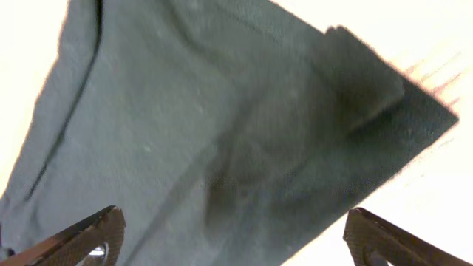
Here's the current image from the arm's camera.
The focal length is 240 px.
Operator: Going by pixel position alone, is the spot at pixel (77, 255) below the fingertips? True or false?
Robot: True
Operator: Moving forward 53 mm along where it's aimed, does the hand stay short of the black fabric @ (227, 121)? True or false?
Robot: True
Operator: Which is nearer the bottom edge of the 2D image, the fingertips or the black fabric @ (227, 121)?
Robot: The fingertips
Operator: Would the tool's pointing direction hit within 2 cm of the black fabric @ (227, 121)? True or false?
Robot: True
